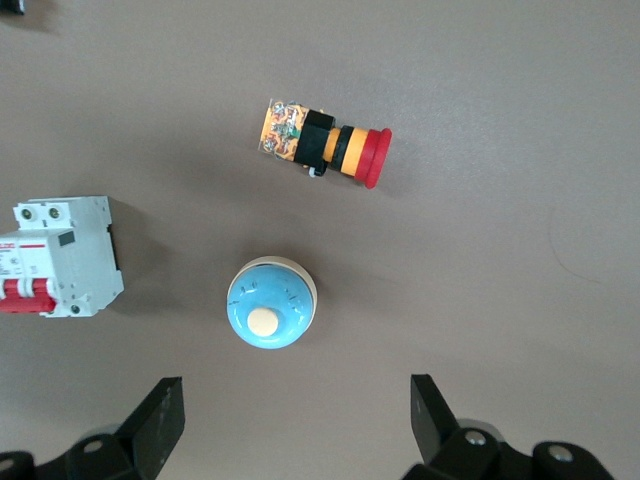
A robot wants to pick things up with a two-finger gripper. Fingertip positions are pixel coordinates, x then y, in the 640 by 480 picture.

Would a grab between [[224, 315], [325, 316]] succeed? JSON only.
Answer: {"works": true}

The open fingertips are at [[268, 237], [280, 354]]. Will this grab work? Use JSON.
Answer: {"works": true}

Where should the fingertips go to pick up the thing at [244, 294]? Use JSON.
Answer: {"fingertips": [[218, 274], [325, 321]]}

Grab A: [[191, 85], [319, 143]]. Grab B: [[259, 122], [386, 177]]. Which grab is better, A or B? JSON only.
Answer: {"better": "B", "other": "finger_hits_object"}

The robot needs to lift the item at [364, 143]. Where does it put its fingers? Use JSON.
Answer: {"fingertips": [[311, 191], [336, 99]]}

